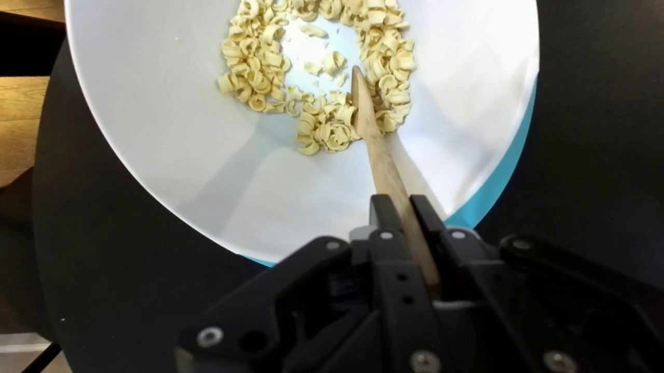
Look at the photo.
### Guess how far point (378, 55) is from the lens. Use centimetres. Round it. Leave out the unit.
35

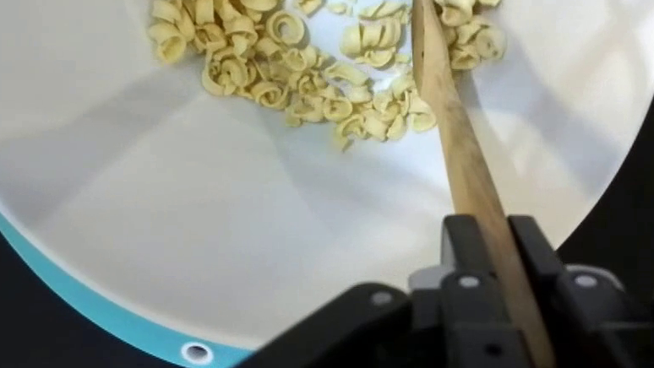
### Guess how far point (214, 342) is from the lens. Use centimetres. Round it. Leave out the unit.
28

